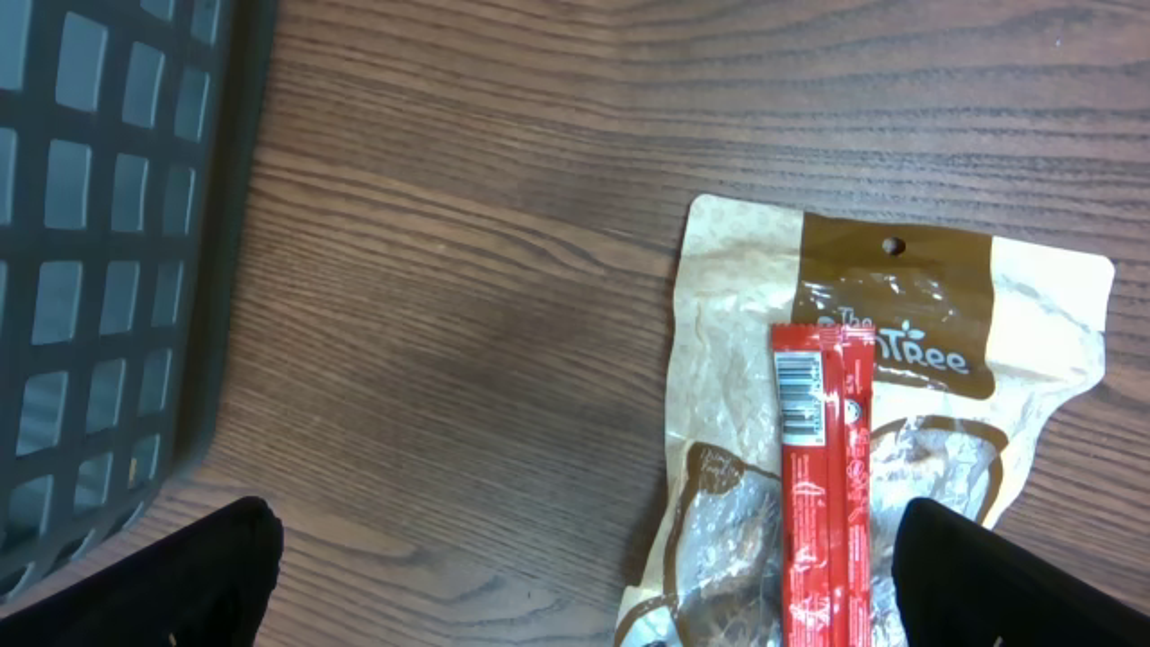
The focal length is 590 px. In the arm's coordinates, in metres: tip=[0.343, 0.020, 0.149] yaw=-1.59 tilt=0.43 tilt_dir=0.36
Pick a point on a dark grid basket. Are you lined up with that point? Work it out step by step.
Dark grid basket: pixel (130, 72)
Going straight down, the gripper lands at: (635, 383)
Gap right in the image ~ -0.157 m
Gap up in the image ~ 0.108 m
Image right, in the arm's axes = (cos(yaw), sin(yaw)) = (cos(-1.59), sin(-1.59)) = (-0.019, -1.000)
Image up, in the arm's axes = (-sin(yaw), cos(yaw)) = (1.000, -0.019)
Move = gap right * image right + gap up * image up = -0.157 * (-0.019, -1.000) + 0.108 * (1.000, -0.019) = (0.111, 0.155) m
New position = tip + move = (0.343, 0.020) + (0.111, 0.155) = (0.454, 0.175) m
Length of the move = sqrt(0.111**2 + 0.155**2) = 0.191 m
Lined up (within 0.02 m)? 0.191 >= 0.02, so no
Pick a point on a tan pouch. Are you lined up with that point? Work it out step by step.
Tan pouch: pixel (983, 304)
Going straight down, the gripper lands at: (635, 383)
Gap right in the image ~ 0.127 m
Gap up in the image ~ 0.035 m
Image right, in the arm's axes = (cos(yaw), sin(yaw)) = (cos(-1.59), sin(-1.59)) = (-0.019, -1.000)
Image up, in the arm's axes = (-sin(yaw), cos(yaw)) = (1.000, -0.019)
Move = gap right * image right + gap up * image up = 0.127 * (-0.019, -1.000) + 0.035 * (1.000, -0.019) = (0.033, -0.128) m
New position = tip + move = (0.343, 0.020) + (0.033, -0.128) = (0.376, -0.108) m
Length of the move = sqrt(0.033**2 + (-0.128)**2) = 0.132 m
Lined up (within 0.02 m)? 0.132 >= 0.02, so no
